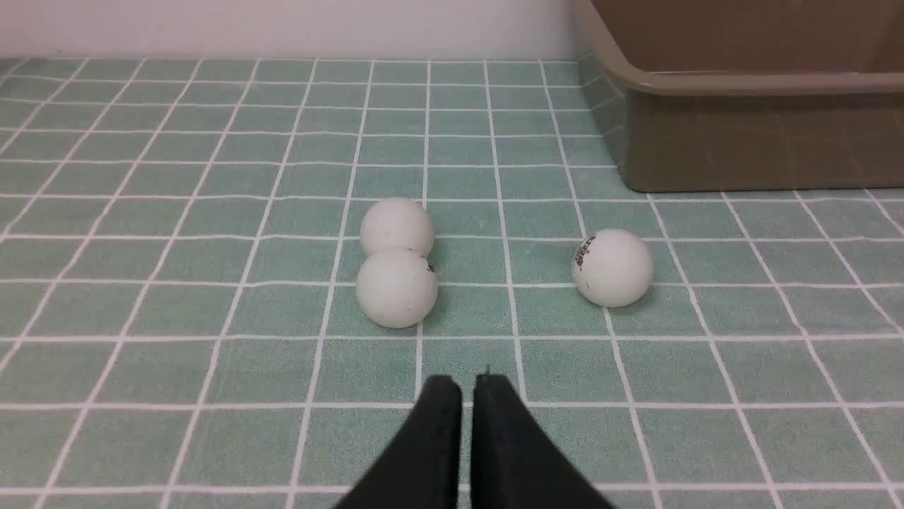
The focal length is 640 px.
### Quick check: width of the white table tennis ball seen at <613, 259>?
3.9 centimeters

